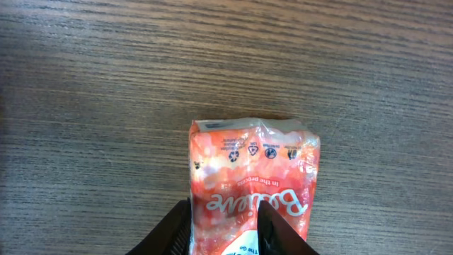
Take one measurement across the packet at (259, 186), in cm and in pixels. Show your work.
Actual size: about 5.4 cm
Opposite edges: (190, 186), (315, 186)
Size in the image = 315 - 190 = 125 px
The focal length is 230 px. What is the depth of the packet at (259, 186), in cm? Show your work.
Depth = focal length * actual size / size in the image = 230 * 5.4 / 125 = 9.9 cm
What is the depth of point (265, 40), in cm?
10.5
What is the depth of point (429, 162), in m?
0.12
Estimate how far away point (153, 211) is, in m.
0.12
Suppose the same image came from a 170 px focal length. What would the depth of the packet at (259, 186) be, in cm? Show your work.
Depth = focal length * actual size / size in the image = 170 * 5.4 / 125 = 7.3 cm
